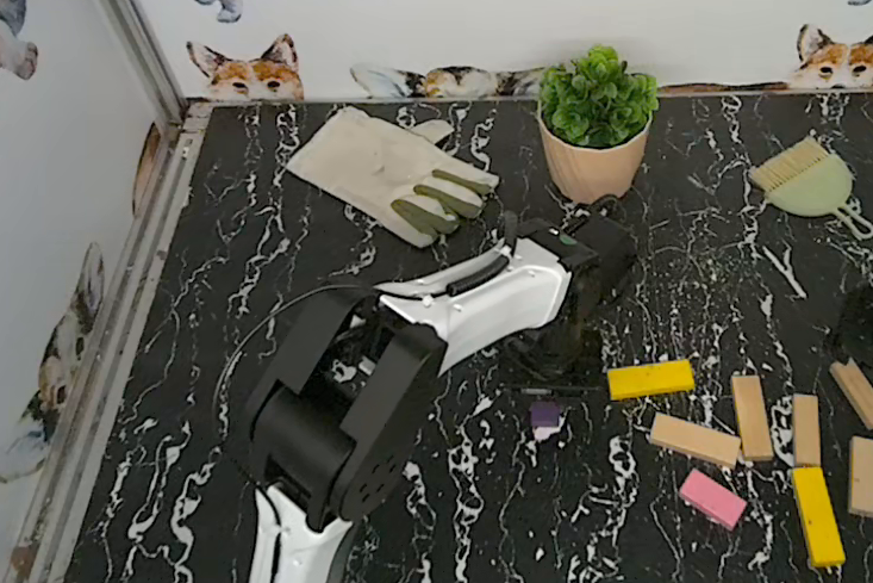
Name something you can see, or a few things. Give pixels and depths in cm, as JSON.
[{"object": "short yellow block", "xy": [640, 380], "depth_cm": 95.7}, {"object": "pink block", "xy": [708, 497], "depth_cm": 87.6}, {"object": "tilted wooden block", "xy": [721, 445], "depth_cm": 91.3}, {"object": "small wooden block", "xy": [805, 410], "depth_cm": 93.5}, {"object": "long yellow block", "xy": [822, 539], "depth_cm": 85.2}, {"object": "small brush with dustpan", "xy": [808, 179], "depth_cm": 114.2}]
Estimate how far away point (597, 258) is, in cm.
73.2
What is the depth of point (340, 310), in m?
0.551
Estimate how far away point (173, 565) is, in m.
0.849
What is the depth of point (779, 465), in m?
0.910
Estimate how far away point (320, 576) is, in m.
0.595
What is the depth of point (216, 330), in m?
1.016
